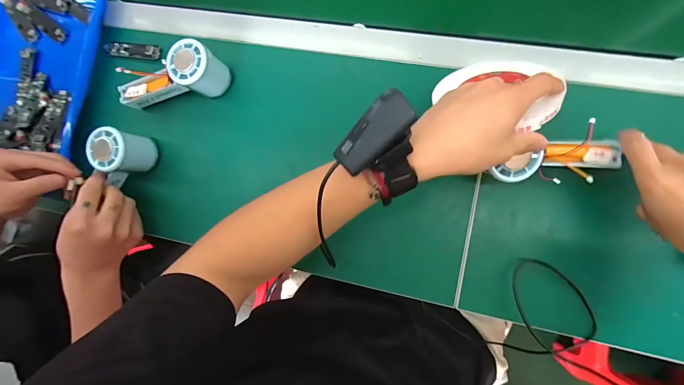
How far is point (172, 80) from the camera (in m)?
0.38
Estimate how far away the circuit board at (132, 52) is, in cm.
44.7
